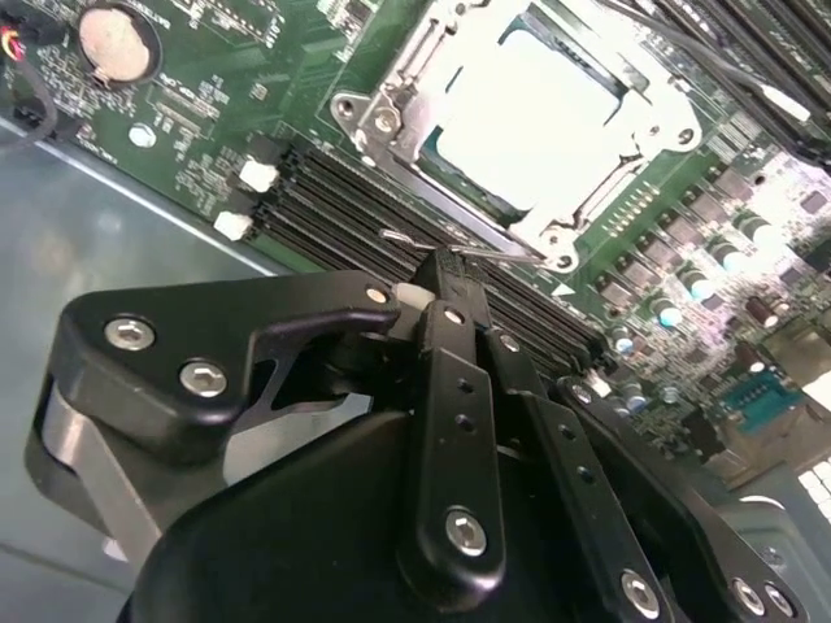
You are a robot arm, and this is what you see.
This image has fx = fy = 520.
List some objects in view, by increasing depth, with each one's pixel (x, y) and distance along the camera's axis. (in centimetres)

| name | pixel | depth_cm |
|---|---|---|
| black memory slot | [781, 68] | 15.0 |
| black memory slot | [773, 120] | 15.8 |
| cylindrical capacitor | [758, 230] | 17.2 |
| cylindrical capacitor | [727, 256] | 17.8 |
| black memory slot | [327, 212] | 18.1 |
| cylindrical capacitor | [699, 286] | 18.4 |
| green motherboard | [705, 251] | 18.5 |
| cylindrical capacitor | [761, 312] | 18.9 |
| cylindrical capacitor | [669, 316] | 19.1 |
| cylindrical capacitor | [622, 342] | 19.9 |
| cylindrical capacitor | [748, 357] | 20.1 |
| cylindrical capacitor | [632, 396] | 21.4 |
| cylindrical capacitor | [618, 406] | 21.9 |
| cylindrical capacitor | [670, 395] | 21.9 |

